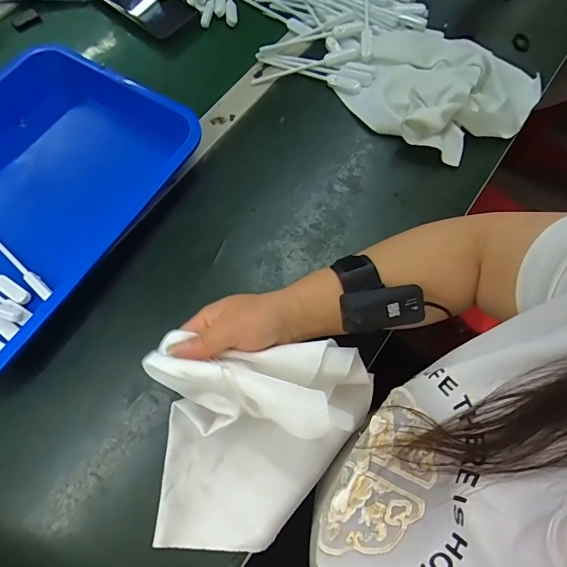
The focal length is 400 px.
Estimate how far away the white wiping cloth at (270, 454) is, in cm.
33.1
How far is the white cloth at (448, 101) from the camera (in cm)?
50.2
